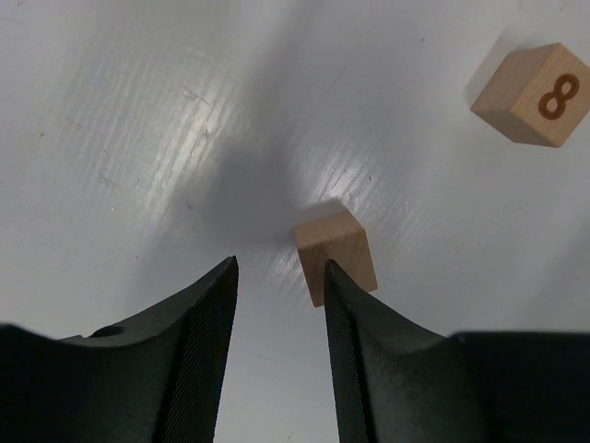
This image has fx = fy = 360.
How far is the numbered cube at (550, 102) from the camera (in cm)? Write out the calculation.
Real size ≈ 4.0 cm
Edges: (500, 66), (579, 123)
Size in pixels = √((579 - 500)² + (123 - 66)²) = 97 px
Distance from the camera = focal length × real size / size in pixels = 360 × 4.0 / 97 = 14.8 cm
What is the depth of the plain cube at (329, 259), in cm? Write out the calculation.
Real size ≈ 2.9 cm
Edges: (302, 267), (368, 248)
Size in pixels = √((368 - 302)² + (267 - 248)²) = 69 px
Distance from the camera = focal length × real size / size in pixels = 360 × 2.9 / 69 = 15.1 cm
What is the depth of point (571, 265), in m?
0.199
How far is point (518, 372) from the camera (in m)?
0.031
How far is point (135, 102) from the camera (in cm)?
15.6
